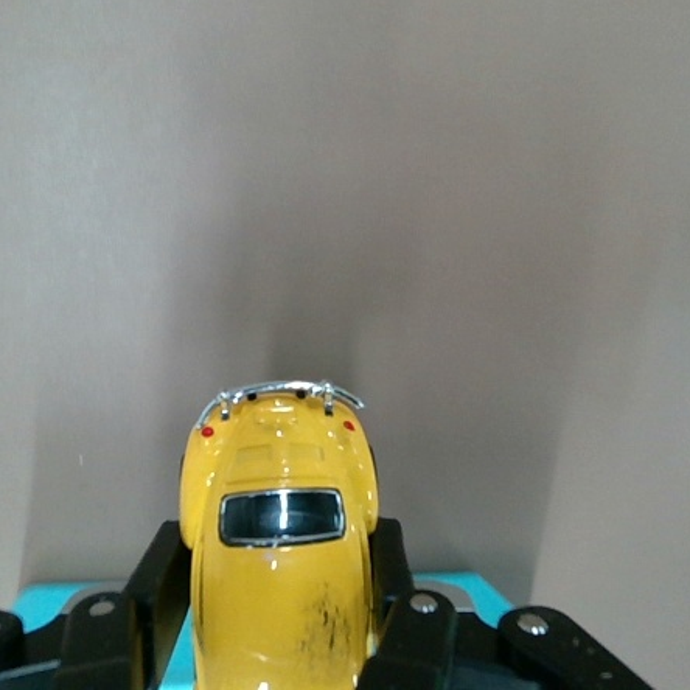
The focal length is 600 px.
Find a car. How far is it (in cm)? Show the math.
Position in the image: (282, 544)
Endpoints: (182, 535), (369, 535)
Size in the image = 369 − 182 = 187 px
Real size ≈ 4.1 cm
Depth = focal length × real size ÷ size in the image = 600 × 4.1 ÷ 187 = 13.2 cm
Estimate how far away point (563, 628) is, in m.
0.105
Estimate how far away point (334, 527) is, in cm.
12.3
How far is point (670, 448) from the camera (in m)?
0.431
